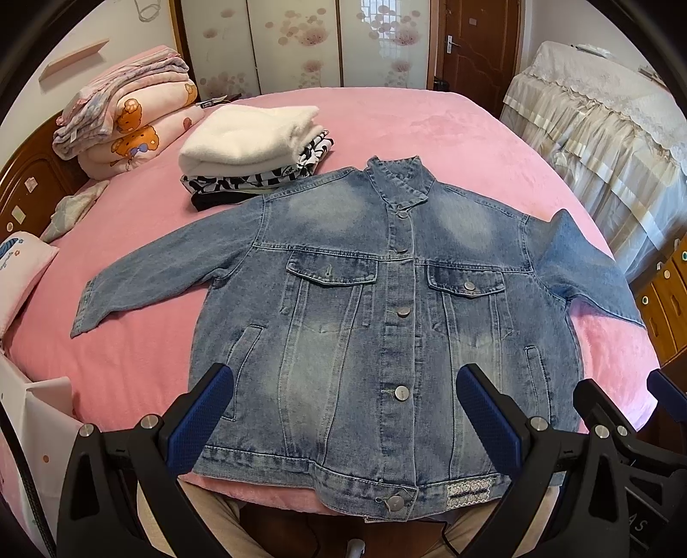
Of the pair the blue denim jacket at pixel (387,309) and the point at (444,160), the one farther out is the point at (444,160).
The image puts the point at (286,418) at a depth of 23.8 cm.
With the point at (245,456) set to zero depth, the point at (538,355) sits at 4.3 cm.
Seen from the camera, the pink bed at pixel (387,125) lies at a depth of 73.8 cm.
